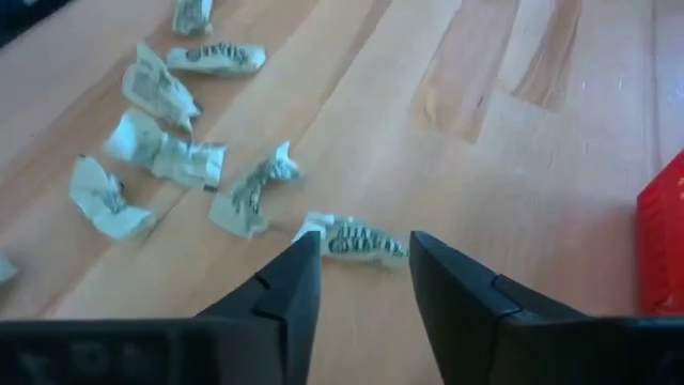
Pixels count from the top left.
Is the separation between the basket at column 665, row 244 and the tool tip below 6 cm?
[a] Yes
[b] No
[b]
